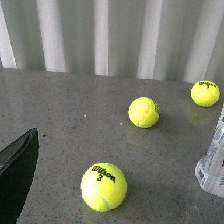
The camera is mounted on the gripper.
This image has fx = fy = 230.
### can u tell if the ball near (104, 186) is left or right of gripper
Left.

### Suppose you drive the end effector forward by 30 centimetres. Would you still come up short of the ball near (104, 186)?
No.

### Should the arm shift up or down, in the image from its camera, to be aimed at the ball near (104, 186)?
Down.

